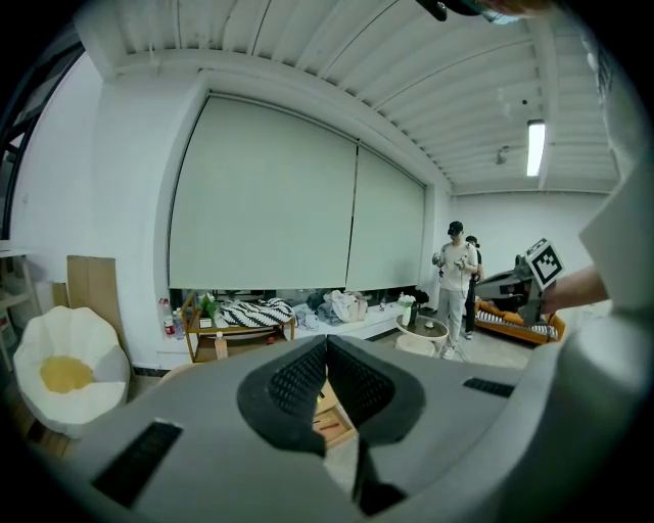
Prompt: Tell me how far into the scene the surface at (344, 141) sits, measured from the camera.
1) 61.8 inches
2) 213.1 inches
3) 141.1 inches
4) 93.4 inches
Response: 1

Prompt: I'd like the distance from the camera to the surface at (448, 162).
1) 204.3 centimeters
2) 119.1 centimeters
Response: 1

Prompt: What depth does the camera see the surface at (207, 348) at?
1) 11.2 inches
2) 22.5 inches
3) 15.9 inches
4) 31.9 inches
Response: 4

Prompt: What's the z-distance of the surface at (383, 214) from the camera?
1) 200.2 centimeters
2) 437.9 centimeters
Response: 1

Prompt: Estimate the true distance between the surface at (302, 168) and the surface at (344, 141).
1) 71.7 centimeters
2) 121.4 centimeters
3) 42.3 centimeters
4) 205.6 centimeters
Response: 1

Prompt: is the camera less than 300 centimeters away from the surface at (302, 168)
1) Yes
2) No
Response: 1

